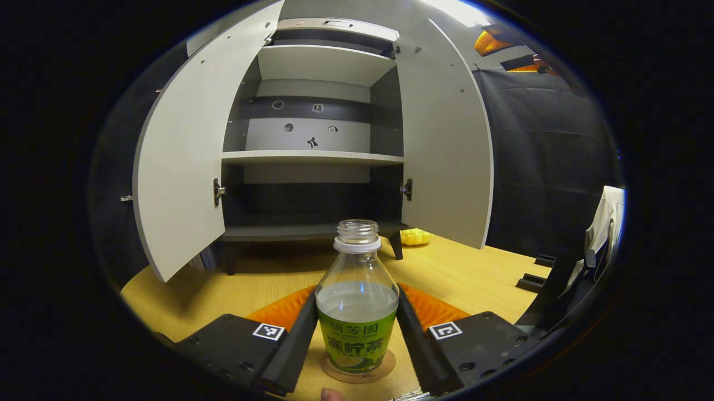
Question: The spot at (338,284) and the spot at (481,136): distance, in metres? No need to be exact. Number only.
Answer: 0.33

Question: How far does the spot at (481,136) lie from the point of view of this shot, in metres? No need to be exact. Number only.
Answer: 0.24

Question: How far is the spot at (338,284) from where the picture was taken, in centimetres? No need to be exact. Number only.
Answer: 11

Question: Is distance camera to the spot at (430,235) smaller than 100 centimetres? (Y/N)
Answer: Y

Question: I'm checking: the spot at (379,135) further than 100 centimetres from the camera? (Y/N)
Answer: N

